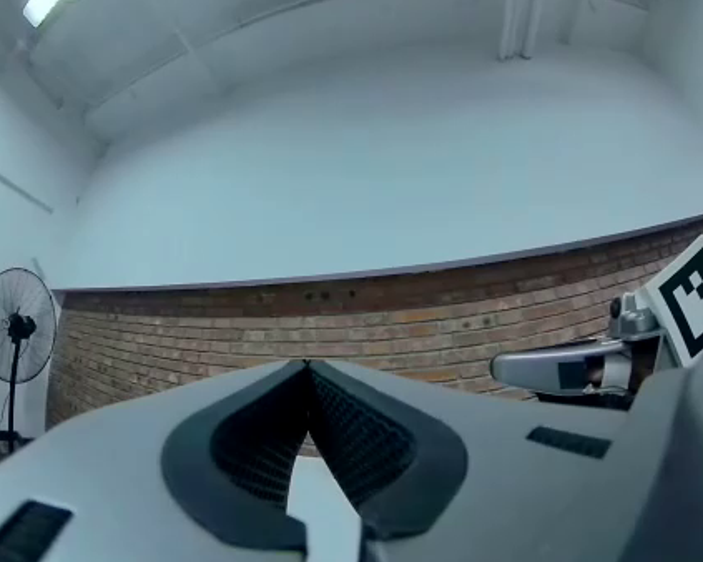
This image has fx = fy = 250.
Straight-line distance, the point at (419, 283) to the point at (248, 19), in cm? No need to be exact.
Roughly 226 centimetres
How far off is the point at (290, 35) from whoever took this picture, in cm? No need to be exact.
Roughly 134 centimetres
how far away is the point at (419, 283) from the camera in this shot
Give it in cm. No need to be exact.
Roughly 113 centimetres
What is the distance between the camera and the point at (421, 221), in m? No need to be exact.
Roughly 1.07 metres
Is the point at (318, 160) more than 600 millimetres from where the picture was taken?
Yes
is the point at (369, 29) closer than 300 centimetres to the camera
Yes
